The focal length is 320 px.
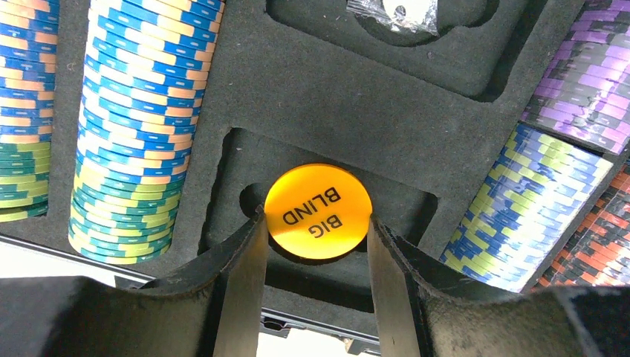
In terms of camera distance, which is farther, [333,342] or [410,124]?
[333,342]

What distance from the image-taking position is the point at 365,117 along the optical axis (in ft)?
0.401

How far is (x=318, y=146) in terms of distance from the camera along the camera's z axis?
12.6 centimetres

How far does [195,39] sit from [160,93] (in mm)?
21

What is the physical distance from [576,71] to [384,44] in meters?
0.067

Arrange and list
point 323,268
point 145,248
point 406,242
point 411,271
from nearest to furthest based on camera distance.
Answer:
point 411,271, point 406,242, point 145,248, point 323,268

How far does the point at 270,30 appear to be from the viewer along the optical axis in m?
0.111

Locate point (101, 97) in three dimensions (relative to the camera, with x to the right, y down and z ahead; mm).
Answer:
(-70, -27, 102)

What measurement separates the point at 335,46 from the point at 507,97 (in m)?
0.068

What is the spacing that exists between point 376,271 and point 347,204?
0.100 ft

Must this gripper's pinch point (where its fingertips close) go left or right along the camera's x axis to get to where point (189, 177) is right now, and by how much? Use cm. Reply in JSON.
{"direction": "left", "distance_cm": 5.1}

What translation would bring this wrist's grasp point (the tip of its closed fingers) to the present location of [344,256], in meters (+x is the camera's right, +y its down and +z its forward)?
(0.013, 0.010, 0.011)

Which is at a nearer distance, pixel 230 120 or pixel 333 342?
pixel 230 120

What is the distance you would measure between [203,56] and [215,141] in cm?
3.1

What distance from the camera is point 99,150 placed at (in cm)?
10.8

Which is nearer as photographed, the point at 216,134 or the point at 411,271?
the point at 411,271

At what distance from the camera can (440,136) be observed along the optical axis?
12.5 centimetres

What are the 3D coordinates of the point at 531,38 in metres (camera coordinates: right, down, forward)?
(0.075, -0.052, 0.114)

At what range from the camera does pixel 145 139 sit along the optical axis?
0.109 metres

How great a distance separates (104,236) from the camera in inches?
4.71

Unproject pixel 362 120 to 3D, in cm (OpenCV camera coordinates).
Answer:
(1.6, -2.4, 12.2)

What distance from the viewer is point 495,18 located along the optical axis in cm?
12.1

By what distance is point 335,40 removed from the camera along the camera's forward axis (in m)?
0.122

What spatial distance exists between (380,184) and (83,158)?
11.5 cm

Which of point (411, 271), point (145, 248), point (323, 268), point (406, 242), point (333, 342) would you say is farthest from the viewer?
point (333, 342)

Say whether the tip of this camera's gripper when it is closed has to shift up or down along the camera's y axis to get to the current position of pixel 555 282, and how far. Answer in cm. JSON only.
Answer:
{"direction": "down", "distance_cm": 2.0}

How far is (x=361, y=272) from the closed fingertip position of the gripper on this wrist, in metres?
0.032
